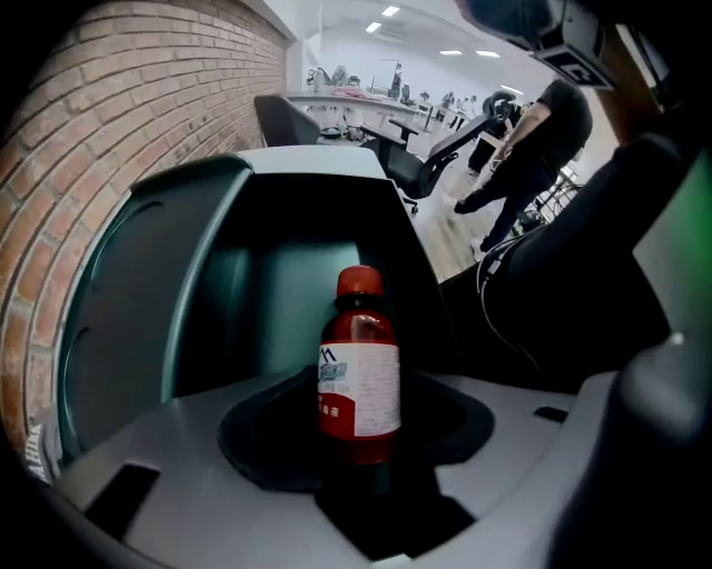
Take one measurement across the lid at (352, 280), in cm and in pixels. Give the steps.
Actual span ≈ 2.4 cm
Endpoints: (338, 281), (380, 280)
Apparent span = sqrt((380 - 338)^2 + (281 - 280)^2) = 42 px
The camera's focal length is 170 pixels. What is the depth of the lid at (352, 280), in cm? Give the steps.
Depth = focal length * actual span / apparent span = 170 * 2.4 / 42 = 9.7 cm
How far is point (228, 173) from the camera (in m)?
0.09
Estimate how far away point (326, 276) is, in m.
0.15
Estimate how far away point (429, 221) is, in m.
1.43
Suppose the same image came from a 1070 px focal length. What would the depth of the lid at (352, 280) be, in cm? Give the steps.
Depth = focal length * actual span / apparent span = 1070 * 2.4 / 42 = 61.1 cm
